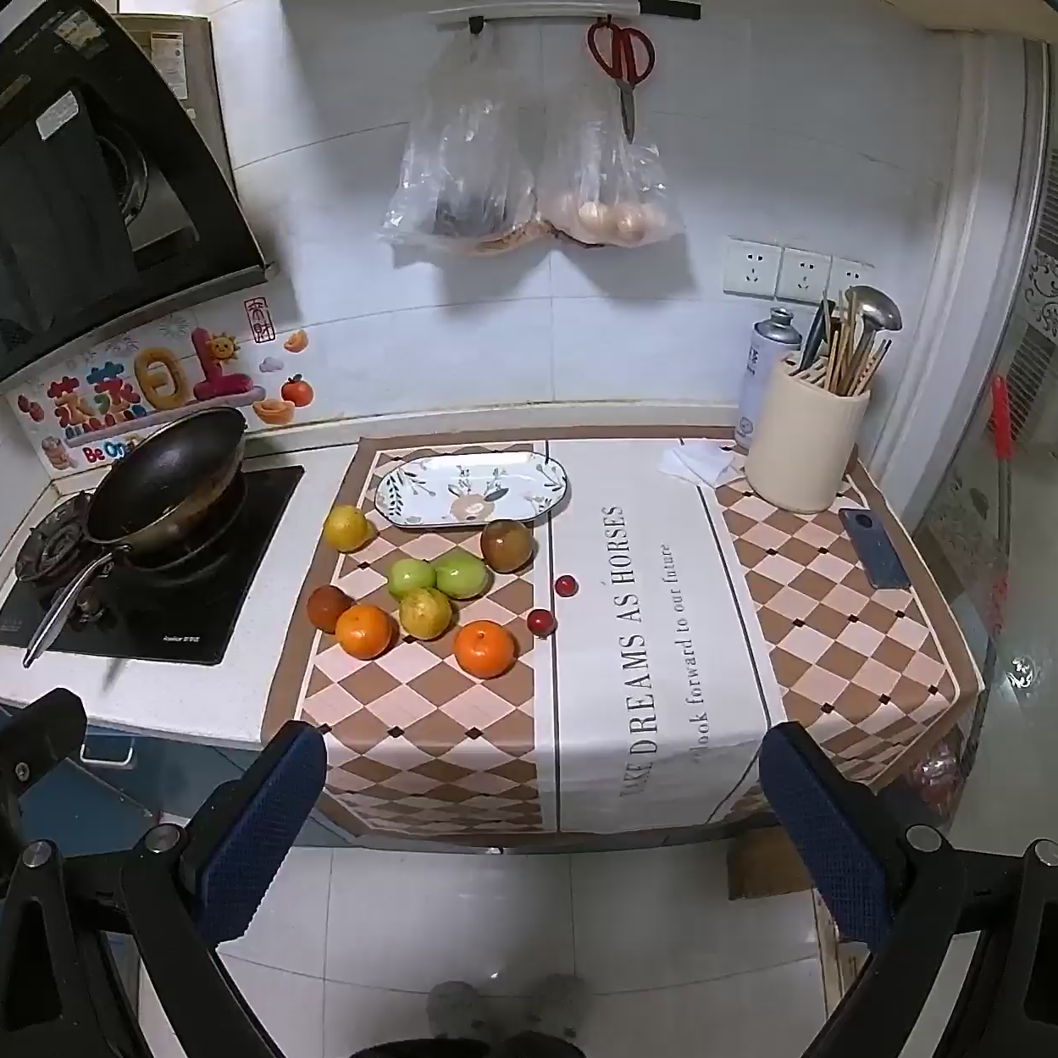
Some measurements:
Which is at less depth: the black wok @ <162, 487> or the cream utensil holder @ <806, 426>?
the cream utensil holder
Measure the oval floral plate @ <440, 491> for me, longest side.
approx. 286 millimetres
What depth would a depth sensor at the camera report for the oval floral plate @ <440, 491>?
approx. 771 millimetres
